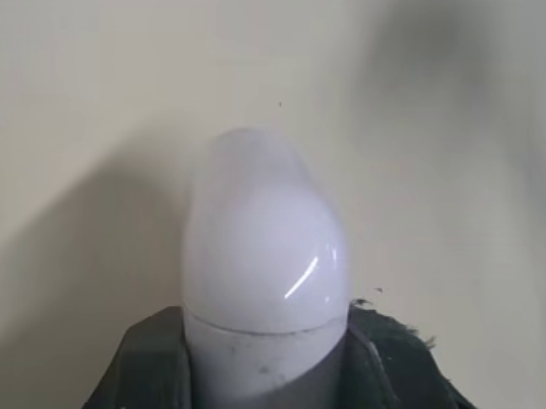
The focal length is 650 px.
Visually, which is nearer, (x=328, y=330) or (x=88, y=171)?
(x=328, y=330)

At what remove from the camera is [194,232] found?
0.077 m

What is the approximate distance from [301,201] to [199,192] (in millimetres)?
14

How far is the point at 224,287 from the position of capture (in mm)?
71

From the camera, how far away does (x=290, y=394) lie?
7.4cm

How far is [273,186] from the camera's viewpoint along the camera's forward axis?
0.251 ft

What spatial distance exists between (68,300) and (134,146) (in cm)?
3.5

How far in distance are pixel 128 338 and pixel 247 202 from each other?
0.073ft

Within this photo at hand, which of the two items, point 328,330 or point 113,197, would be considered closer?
point 328,330

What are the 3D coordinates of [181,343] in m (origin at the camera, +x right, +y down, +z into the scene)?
(-0.011, 0.017, 0.076)

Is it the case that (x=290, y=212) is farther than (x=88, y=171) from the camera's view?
No

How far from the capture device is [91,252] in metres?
0.106

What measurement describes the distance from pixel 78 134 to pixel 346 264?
58mm

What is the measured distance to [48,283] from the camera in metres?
0.098

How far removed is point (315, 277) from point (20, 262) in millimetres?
49

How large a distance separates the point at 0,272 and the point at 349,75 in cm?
14.1

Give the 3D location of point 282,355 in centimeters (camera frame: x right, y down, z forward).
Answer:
(0.1, 1.7, 7.2)

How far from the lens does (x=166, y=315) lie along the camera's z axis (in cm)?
8.4

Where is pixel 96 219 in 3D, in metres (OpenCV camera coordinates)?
(-0.030, 0.003, 0.109)

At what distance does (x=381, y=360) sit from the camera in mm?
72

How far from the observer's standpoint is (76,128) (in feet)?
0.369
